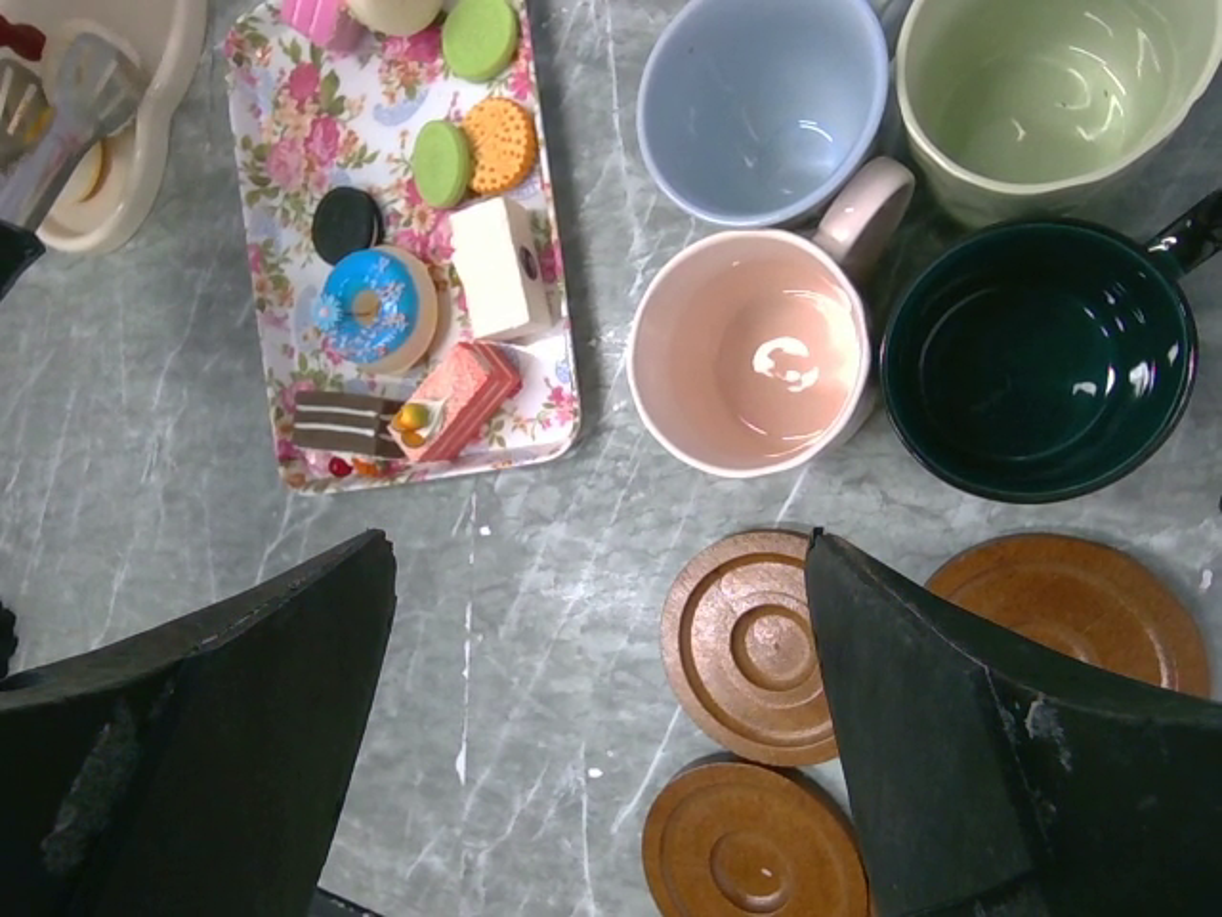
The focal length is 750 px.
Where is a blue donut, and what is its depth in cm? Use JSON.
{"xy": [363, 339], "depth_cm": 40.1}
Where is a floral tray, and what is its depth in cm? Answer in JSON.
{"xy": [325, 123], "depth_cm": 44.7}
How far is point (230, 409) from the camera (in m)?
0.50
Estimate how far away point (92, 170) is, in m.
0.53
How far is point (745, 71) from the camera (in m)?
0.28
